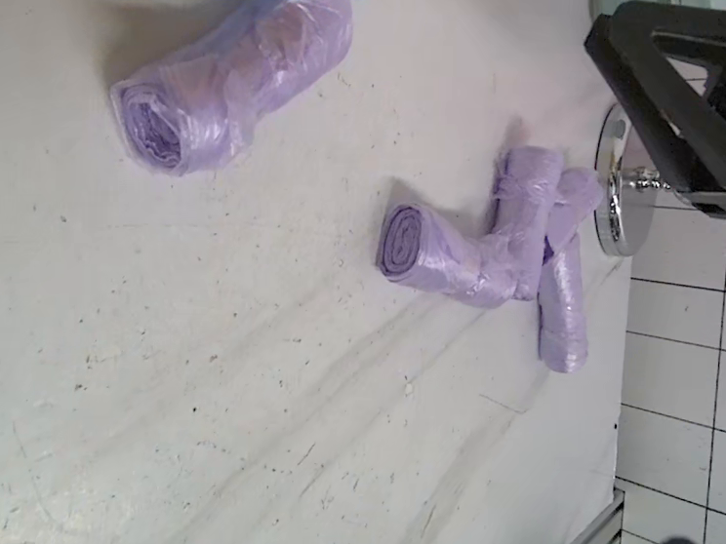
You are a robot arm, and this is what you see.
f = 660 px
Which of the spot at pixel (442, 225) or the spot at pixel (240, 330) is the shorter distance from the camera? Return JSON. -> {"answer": "spot at pixel (240, 330)"}
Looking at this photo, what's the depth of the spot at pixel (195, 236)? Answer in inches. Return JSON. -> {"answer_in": 10.1}
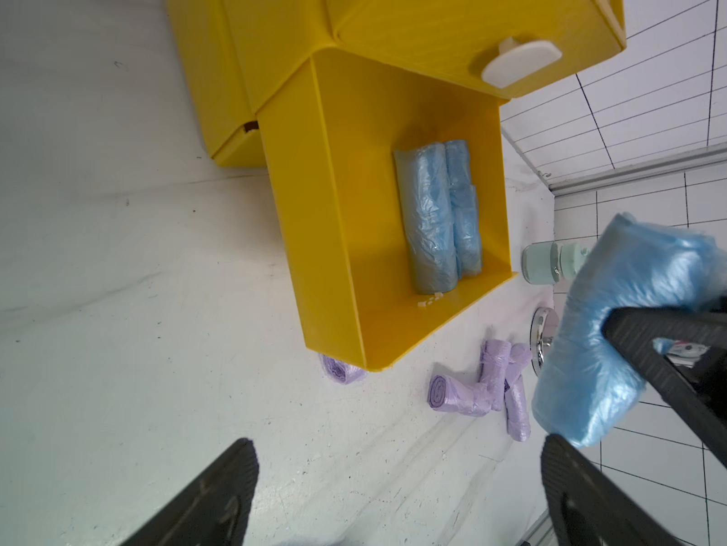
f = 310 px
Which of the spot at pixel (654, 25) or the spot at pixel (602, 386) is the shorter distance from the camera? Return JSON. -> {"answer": "spot at pixel (602, 386)"}
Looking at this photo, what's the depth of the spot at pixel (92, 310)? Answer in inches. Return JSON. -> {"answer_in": 7.4}
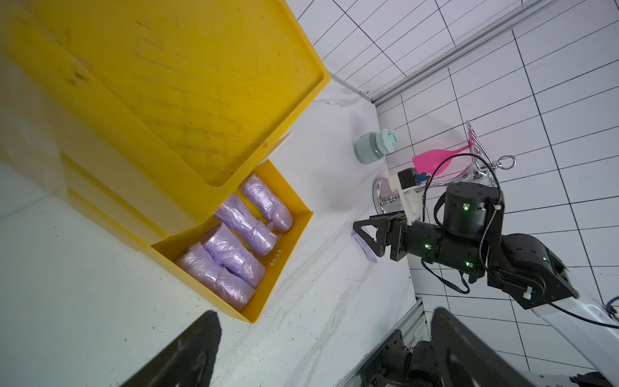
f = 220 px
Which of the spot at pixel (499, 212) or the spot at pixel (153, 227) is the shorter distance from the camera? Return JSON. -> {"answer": "spot at pixel (153, 227)"}
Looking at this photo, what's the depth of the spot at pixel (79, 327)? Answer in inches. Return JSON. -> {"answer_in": 8.4}
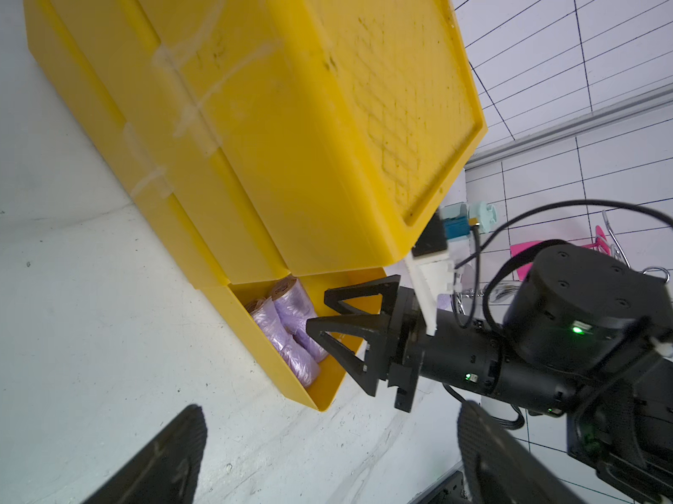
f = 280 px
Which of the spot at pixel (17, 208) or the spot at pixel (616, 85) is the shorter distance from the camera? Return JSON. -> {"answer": "spot at pixel (17, 208)"}
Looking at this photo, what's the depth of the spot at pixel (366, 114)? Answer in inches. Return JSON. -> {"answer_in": 4.6}
